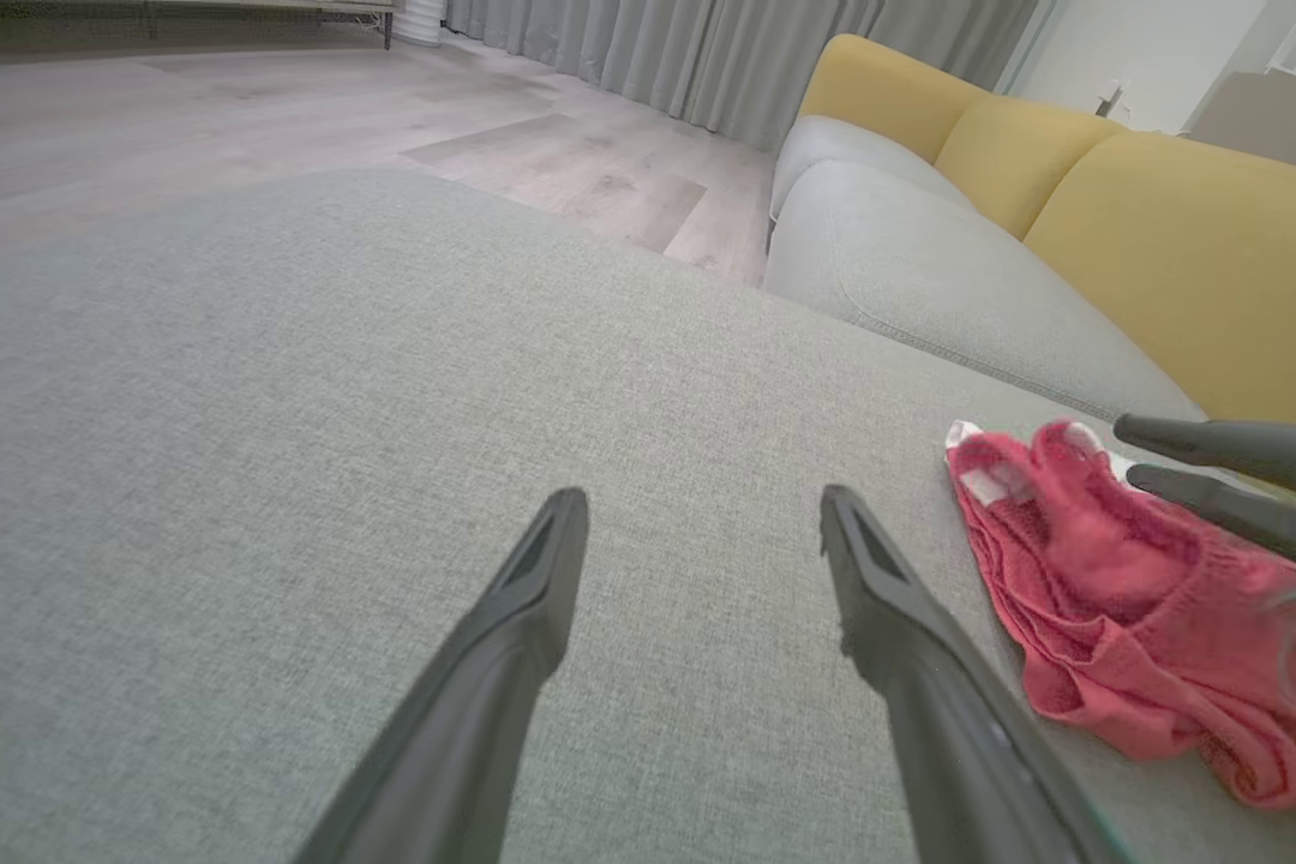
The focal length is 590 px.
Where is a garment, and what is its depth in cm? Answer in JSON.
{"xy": [1188, 637], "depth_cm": 19.7}
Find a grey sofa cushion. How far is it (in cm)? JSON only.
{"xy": [889, 256], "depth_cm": 75.9}
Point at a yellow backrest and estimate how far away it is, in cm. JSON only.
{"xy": [1279, 274], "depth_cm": 75.7}
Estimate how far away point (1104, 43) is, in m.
2.043
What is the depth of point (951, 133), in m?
2.389
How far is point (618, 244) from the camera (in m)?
0.436
